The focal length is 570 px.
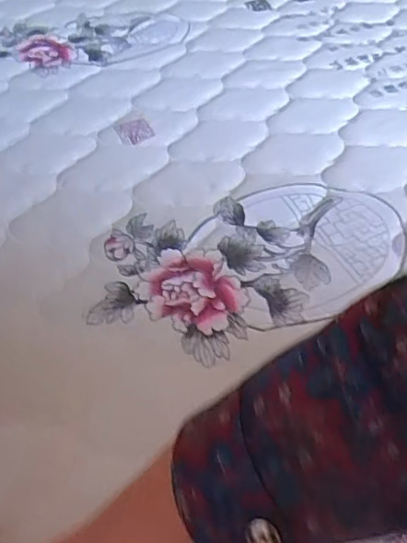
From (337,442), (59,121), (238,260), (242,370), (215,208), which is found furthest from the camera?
(59,121)

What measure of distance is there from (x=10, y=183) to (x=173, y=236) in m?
0.23

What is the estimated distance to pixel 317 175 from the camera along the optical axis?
2.373 feet

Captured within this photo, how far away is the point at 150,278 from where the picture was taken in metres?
0.59

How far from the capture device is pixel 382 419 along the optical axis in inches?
8.95

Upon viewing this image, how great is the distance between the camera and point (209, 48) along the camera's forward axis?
968mm

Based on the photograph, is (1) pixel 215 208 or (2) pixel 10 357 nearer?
(2) pixel 10 357

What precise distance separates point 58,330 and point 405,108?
615mm

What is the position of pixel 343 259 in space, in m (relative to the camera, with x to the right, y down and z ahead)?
(0.152, -0.013, 0.615)

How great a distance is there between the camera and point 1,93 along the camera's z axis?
0.88m

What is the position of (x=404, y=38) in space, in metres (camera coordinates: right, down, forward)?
(0.361, -0.418, 1.028)

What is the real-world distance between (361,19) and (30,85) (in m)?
0.64

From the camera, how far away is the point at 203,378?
0.51 m

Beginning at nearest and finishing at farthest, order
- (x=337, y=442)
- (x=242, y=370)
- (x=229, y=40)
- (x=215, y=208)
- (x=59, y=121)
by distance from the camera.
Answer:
(x=337, y=442) < (x=242, y=370) < (x=215, y=208) < (x=59, y=121) < (x=229, y=40)

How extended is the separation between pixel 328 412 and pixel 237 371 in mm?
279

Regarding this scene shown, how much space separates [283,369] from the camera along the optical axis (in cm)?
25.7

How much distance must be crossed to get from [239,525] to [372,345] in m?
0.10

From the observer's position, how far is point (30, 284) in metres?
0.58

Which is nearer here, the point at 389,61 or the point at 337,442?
the point at 337,442

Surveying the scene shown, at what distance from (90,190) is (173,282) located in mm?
198

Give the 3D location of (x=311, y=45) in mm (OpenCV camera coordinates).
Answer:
(189, -394, 1000)

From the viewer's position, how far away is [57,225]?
65.2cm

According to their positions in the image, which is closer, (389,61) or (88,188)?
(88,188)
